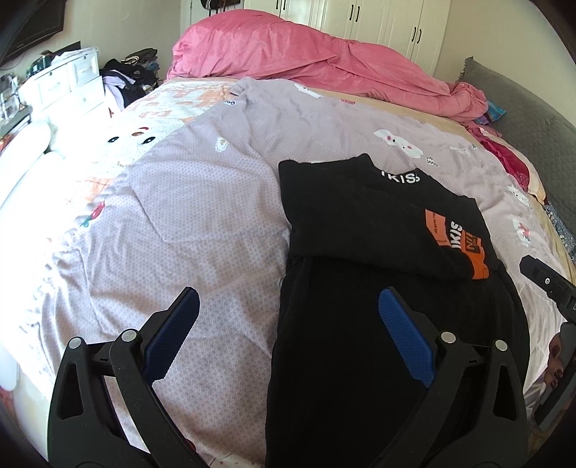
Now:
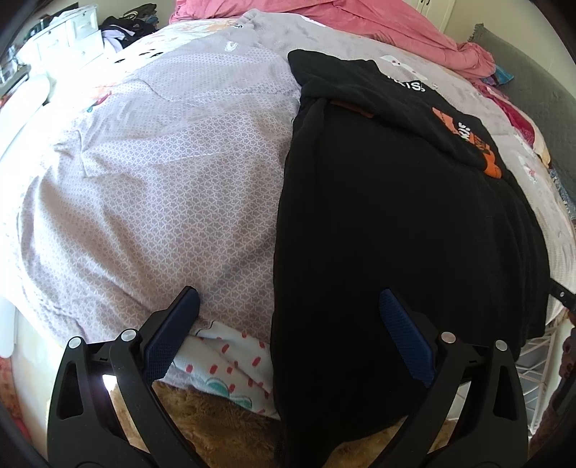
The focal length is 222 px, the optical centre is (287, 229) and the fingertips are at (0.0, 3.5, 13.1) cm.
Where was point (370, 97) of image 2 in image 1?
[357, 241]
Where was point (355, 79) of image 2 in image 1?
[345, 210]
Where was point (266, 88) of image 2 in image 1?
[256, 231]
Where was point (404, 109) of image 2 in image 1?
[392, 244]
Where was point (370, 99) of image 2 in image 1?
[357, 244]
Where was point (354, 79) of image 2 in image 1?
[343, 210]
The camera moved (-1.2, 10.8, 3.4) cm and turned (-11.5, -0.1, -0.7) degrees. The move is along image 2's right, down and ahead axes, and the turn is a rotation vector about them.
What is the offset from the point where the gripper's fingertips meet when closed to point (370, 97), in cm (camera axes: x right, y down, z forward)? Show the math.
Same point in image 1: (357, 241)
Lens distortion: too large to triangulate
Depth ≈ 19.3 cm
Right of the camera ≈ 8.7 cm
Down from the camera ≈ -14.0 cm
From the fingertips = (right, down, depth) - fingertips = (8.7, -14.0, 19.3) - (0.0, 3.5, 13.1) = (8.7, -17.5, 6.2) cm
If I closed now, would that point be between the fingertips? no
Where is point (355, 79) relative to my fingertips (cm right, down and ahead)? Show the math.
Same point in image 1: (345, 210)
Lens distortion: too large to triangulate
Depth ≈ 21.4 cm
Right of the camera ≈ 8.2 cm
Down from the camera ≈ -18.1 cm
From the fingertips = (right, down, depth) - fingertips = (8.2, -18.1, 21.4) - (0.0, 3.5, 13.1) = (8.2, -21.6, 8.3) cm
If I closed now, would that point be between the fingertips? no
